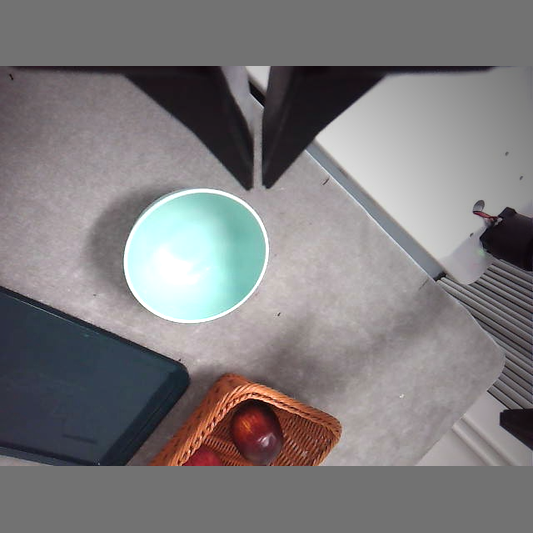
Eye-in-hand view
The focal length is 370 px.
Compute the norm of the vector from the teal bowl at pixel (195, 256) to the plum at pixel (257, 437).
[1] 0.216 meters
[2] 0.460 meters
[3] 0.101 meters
[1] 0.216 meters
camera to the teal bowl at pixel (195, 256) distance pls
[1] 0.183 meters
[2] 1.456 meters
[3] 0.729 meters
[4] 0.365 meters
[4] 0.365 meters
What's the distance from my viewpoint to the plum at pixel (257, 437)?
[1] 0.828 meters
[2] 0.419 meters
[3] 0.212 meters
[2] 0.419 meters
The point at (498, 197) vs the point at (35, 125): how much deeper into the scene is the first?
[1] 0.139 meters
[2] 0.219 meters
[2] 0.219 meters
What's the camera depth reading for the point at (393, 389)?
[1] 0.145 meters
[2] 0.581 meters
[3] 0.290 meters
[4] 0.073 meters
[2] 0.581 meters
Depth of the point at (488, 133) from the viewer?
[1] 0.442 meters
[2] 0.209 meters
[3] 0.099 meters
[1] 0.442 meters
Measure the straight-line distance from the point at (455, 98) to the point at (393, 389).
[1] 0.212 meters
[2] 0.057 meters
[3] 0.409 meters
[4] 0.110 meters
[3] 0.409 meters
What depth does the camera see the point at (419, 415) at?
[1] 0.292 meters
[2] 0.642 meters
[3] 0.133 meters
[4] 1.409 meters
[2] 0.642 meters
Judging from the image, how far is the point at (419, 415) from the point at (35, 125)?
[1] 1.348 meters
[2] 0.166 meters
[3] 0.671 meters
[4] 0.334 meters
[3] 0.671 meters
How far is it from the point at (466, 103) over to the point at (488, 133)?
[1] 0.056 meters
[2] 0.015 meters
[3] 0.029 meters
[1] 0.056 meters
